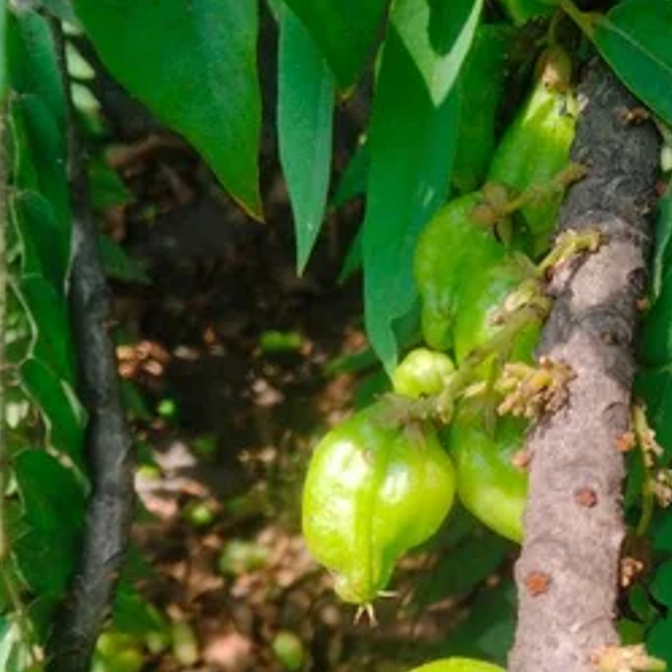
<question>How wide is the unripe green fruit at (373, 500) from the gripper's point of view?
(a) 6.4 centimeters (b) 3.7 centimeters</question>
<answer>b</answer>
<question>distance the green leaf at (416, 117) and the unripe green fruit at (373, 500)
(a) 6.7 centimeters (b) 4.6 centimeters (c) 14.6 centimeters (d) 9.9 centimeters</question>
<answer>d</answer>
